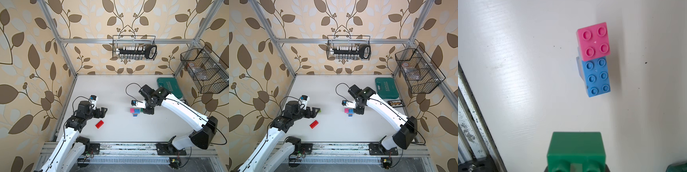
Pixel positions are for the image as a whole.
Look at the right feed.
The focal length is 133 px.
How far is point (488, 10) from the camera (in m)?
0.206
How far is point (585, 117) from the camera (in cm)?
27.9
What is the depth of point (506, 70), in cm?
23.4
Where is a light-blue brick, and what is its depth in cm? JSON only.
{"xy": [598, 77], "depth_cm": 17.9}
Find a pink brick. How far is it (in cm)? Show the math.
Pixel: (594, 40)
Opposite edges: (578, 45), (608, 38)
Size in the image = sqrt((608 - 578)^2 + (45 - 38)^2) = 31 px
Real size: about 3.6 cm
Distance from the camera = focal length * real size / size in the image = 133 * 3.6 / 31 = 15.4 cm
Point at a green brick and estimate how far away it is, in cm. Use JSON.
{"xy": [576, 167], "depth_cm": 7.5}
